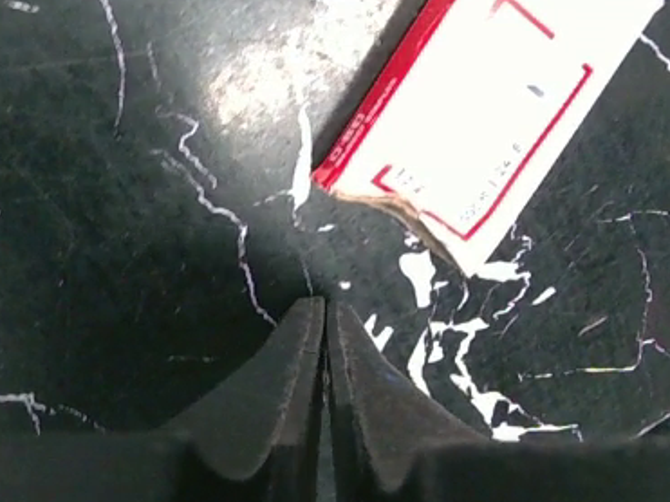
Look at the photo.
Input: Tell me the distance from the viewpoint to the surface at column 439, row 271. Use a full sentence.
Output: The image puts the surface at column 439, row 271 at a depth of 15.9 centimeters.
Input: Tell me how far into the scene the surface at column 271, row 399 sits, measured from the camera. Use a full sentence.
Output: The distance from the camera to the surface at column 271, row 399 is 9.3 centimeters.
Input: Is it the surface at column 569, row 428 or the surface at column 580, row 150 that's farther from the camera? Use a full sentence.
Output: Between the surface at column 580, row 150 and the surface at column 569, row 428, the one that lies farther from the camera is the surface at column 569, row 428.
Input: Determine whether the surface at column 18, row 150 or the surface at column 627, row 430 is closer to the camera. Use a full sentence.
Output: When the surface at column 18, row 150 and the surface at column 627, row 430 are compared by distance to the camera, the closer is the surface at column 18, row 150.
